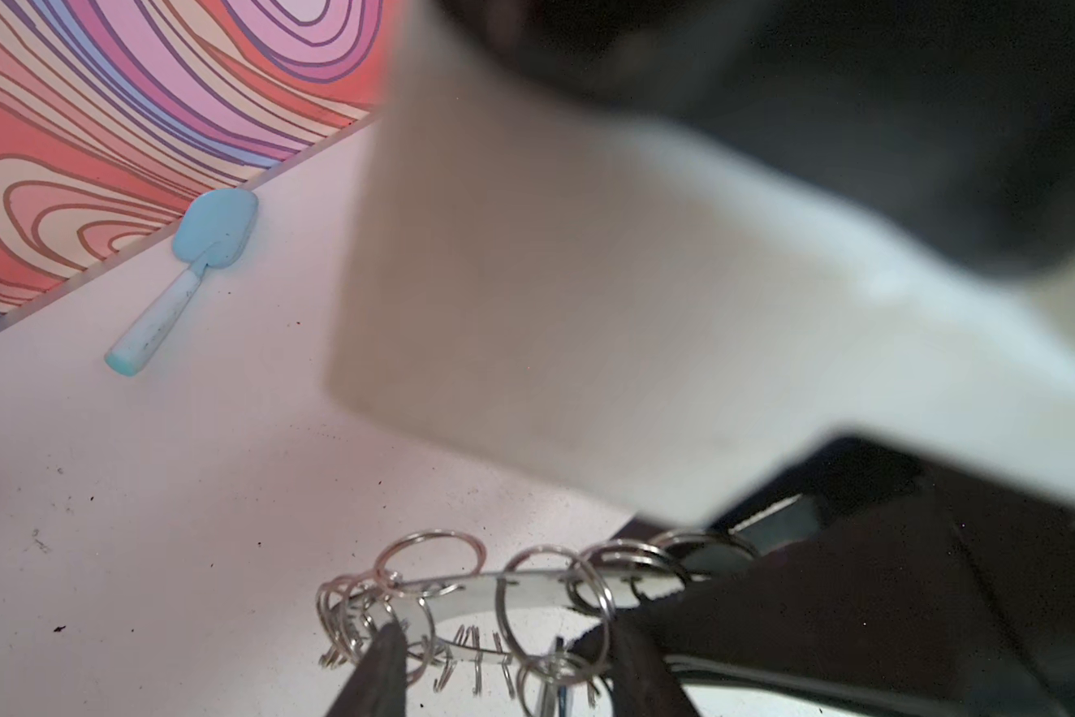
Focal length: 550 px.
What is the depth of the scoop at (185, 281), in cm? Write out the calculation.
True span ≈ 19.8 cm
Endpoints: (133, 375), (238, 187)
Apparent span = √((238 - 133)² + (375 - 187)²) = 215 px
Depth = focal length · true span / apparent span = 550 · 19.8 / 215 = 50.7 cm
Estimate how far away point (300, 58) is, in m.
0.57
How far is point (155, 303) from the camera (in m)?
0.47
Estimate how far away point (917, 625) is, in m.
0.06
